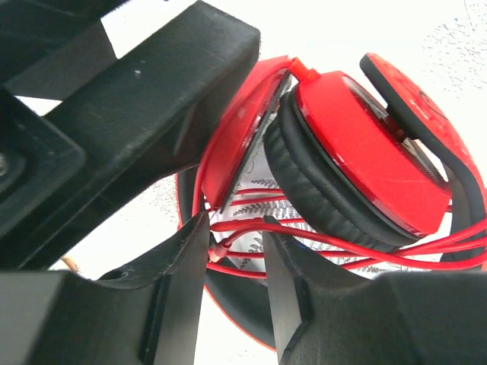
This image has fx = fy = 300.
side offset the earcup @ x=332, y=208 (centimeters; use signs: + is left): -3.8
